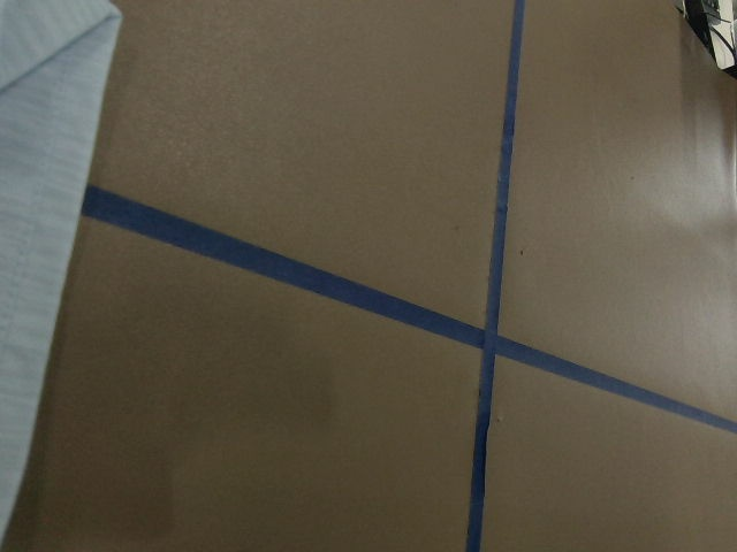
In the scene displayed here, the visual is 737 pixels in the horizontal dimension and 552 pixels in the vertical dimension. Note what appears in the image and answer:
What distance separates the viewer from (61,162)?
15.8 cm

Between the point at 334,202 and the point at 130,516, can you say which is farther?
the point at 334,202

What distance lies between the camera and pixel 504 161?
30.8cm

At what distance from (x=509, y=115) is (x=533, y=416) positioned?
0.575 ft

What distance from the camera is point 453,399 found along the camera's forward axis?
25.3cm

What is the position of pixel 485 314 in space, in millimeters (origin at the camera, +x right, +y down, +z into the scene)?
(60, 21, 278)

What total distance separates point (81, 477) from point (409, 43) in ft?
0.77

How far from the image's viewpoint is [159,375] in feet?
0.56

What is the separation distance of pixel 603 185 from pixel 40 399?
0.36 metres

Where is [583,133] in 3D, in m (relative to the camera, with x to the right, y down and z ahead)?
(0.150, -0.099, 0.375)

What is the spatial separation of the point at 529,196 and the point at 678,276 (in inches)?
8.35

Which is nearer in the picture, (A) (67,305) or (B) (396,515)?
(A) (67,305)

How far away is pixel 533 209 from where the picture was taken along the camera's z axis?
1.051ft

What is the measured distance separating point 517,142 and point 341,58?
0.13m

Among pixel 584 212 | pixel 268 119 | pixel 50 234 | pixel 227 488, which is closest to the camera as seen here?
pixel 50 234

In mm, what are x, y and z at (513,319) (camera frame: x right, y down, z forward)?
(79, 25, 292)

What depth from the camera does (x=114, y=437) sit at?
0.16 metres

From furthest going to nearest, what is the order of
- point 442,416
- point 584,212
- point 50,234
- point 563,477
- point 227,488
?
point 584,212 → point 563,477 → point 442,416 → point 227,488 → point 50,234

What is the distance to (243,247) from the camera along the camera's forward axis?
0.640 feet

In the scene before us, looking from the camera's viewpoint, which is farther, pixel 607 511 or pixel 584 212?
pixel 584 212

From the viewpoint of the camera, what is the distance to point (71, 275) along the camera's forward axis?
0.520ft

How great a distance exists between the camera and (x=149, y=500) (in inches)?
6.39
